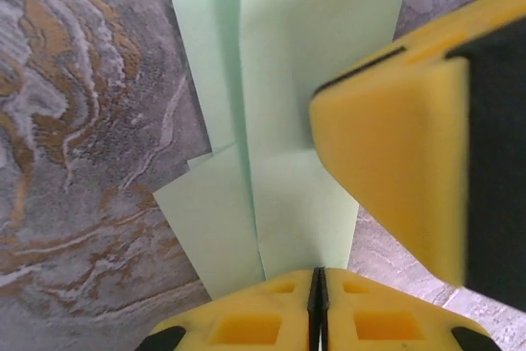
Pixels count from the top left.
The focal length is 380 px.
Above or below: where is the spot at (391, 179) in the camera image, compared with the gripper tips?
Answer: above
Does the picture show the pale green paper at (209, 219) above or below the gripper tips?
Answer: above
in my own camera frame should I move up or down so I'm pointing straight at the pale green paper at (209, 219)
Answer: up
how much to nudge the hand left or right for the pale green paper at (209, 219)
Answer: left: 2.3 cm
